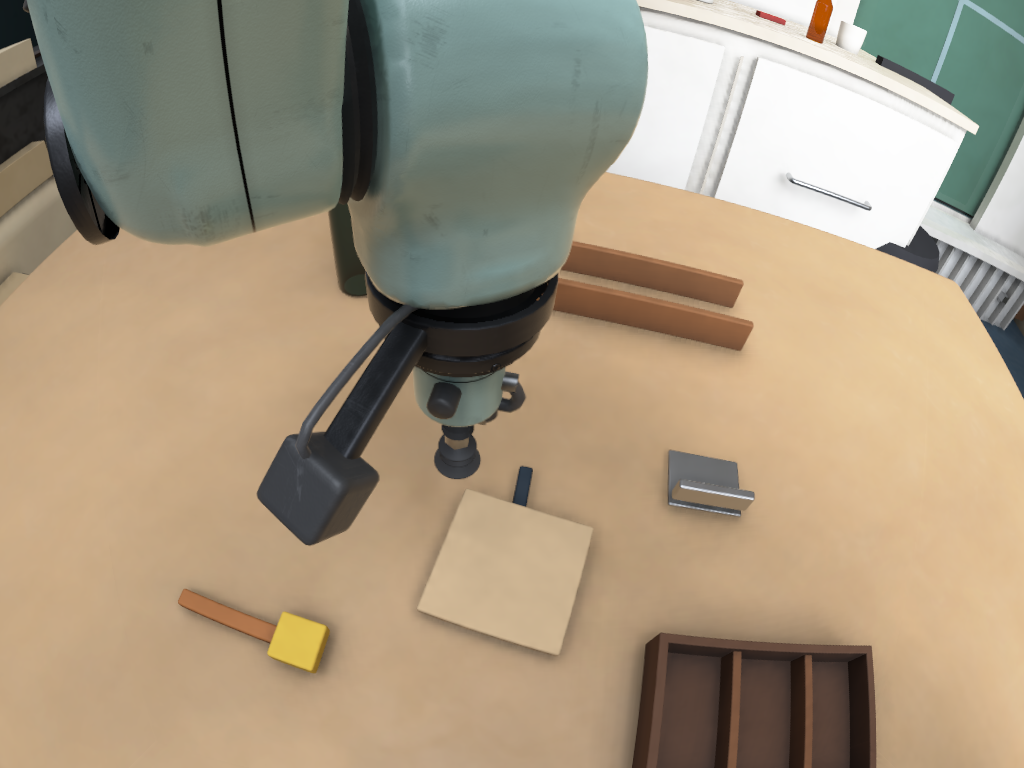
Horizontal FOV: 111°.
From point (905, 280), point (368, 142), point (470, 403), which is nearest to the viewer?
point (368, 142)

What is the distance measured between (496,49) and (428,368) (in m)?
0.111

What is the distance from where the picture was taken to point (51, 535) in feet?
0.932

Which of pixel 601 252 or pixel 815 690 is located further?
pixel 601 252

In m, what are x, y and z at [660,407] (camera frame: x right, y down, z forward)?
(0.124, 0.020, 0.428)

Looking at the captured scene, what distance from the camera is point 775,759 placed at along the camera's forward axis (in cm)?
23.8

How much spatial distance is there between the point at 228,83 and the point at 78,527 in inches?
15.40

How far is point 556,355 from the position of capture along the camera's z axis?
1.499 feet

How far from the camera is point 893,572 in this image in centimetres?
33.3

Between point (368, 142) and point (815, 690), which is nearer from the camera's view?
point (368, 142)

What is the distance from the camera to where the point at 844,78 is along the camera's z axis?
1.008m

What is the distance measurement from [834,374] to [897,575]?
0.737ft

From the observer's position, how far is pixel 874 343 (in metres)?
0.526

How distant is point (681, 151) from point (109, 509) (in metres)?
1.407

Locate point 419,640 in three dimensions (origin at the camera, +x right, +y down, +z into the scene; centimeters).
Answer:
(-5.5, 15.4, 28.8)

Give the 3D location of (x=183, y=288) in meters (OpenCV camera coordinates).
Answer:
(-0.346, -0.101, 0.476)

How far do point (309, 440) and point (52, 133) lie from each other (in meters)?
0.103

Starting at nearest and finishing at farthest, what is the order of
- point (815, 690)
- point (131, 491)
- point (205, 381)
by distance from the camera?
point (815, 690) → point (131, 491) → point (205, 381)

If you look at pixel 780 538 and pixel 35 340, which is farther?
pixel 35 340

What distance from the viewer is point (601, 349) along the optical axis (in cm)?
46.7

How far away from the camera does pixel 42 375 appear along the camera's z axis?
1.246 feet

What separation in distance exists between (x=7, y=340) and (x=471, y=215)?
623 mm

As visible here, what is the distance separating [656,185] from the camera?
71.1 centimetres
